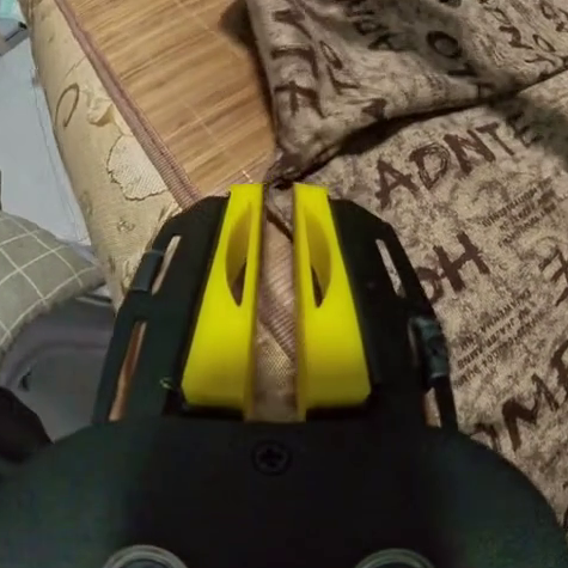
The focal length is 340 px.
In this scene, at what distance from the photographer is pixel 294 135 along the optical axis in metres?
0.230

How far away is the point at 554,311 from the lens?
8.81 inches

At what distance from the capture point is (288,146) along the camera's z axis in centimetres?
23.4

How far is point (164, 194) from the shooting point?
0.828 feet

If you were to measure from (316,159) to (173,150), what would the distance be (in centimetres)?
12.3

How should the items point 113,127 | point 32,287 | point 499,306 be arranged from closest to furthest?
point 499,306 < point 113,127 < point 32,287

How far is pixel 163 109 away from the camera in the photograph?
0.271 metres

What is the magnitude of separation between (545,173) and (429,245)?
154 millimetres

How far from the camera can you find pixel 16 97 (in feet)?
3.764

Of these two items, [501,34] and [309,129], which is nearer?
[309,129]

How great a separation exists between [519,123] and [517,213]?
10.6cm

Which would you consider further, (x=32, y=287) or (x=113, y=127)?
(x=32, y=287)

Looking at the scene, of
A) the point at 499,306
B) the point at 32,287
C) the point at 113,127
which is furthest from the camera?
the point at 32,287

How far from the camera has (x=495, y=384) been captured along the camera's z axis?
212mm

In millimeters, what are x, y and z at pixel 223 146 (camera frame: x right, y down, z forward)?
(-51, -112, 260)

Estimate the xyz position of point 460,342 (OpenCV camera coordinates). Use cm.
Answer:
(12.1, 4.6, 21.9)

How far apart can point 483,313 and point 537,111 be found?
0.768 ft

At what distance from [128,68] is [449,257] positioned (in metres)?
0.362

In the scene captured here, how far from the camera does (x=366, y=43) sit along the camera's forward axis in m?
0.276

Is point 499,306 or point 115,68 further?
point 115,68

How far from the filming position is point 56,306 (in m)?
0.344

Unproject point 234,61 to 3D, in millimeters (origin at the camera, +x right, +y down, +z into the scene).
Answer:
(-49, -217, 282)

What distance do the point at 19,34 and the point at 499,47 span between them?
2.309 m
